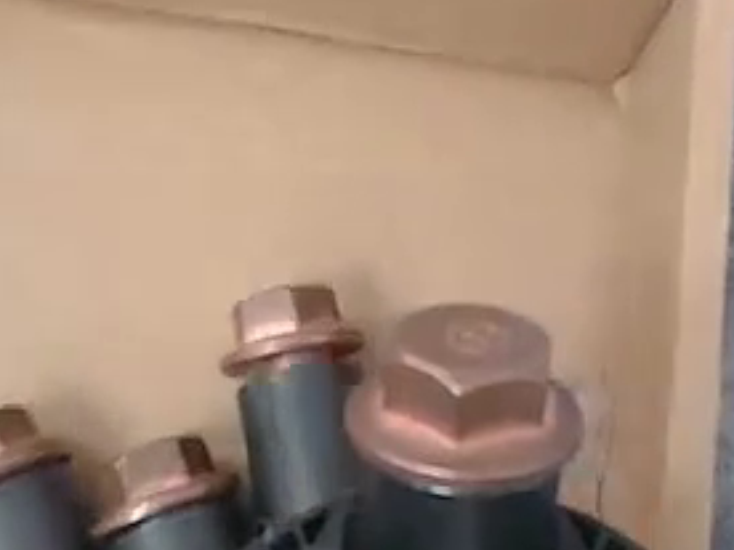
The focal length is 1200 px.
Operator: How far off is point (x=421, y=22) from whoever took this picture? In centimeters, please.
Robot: 20 centimeters
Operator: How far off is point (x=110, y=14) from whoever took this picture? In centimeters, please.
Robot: 22 centimeters
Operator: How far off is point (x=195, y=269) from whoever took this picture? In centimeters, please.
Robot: 20 centimeters
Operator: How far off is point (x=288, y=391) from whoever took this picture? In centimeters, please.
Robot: 17 centimeters
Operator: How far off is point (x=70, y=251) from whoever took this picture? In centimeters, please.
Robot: 20 centimeters
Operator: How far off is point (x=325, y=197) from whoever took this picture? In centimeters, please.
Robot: 20 centimeters
